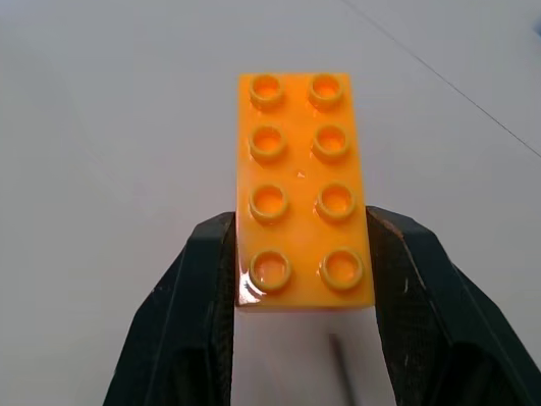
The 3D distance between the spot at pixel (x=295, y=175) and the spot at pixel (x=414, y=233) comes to 0.031 m.
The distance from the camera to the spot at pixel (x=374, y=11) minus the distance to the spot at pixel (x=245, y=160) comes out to 0.184 m.
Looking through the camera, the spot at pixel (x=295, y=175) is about 0.095 m away.
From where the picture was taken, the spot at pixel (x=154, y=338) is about 0.061 m away.
